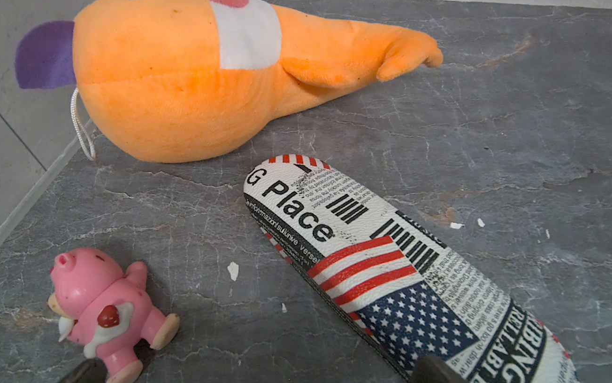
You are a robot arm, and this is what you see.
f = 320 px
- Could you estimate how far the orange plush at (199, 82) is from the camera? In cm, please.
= 14.9
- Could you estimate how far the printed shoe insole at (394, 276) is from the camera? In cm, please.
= 13.8
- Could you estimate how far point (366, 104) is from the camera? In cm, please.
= 25.4
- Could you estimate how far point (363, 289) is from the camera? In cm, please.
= 13.0
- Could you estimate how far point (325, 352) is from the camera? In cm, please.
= 14.6
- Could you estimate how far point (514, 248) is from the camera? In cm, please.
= 18.5
